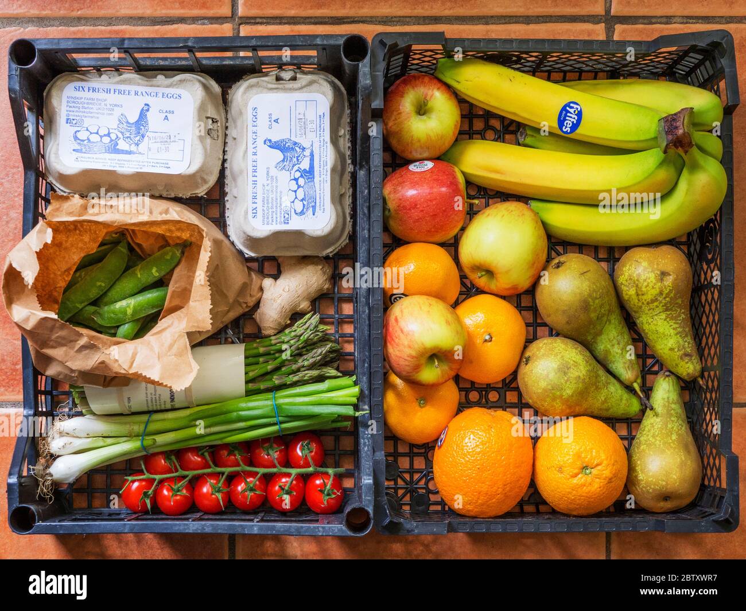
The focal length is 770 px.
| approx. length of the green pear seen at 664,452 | 4.5 inches |
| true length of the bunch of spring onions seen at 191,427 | 10.3 inches |
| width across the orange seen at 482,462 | 3.4 inches |
